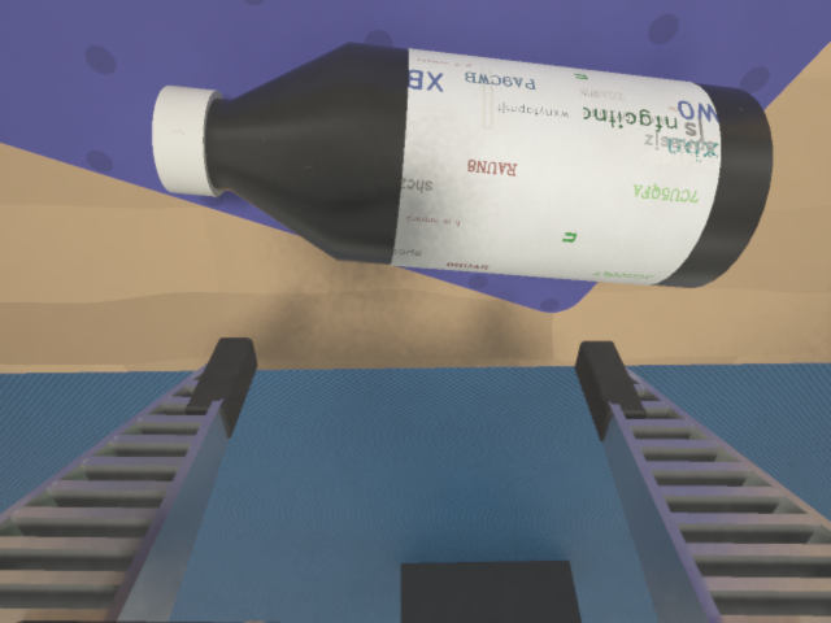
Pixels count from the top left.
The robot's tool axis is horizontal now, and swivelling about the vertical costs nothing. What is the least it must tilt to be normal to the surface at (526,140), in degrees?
Approximately 43 deg.

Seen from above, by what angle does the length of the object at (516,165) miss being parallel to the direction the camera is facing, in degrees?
Approximately 82 deg.

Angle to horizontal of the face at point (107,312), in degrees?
Approximately 0 deg.

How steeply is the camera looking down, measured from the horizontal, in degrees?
Approximately 43 deg.

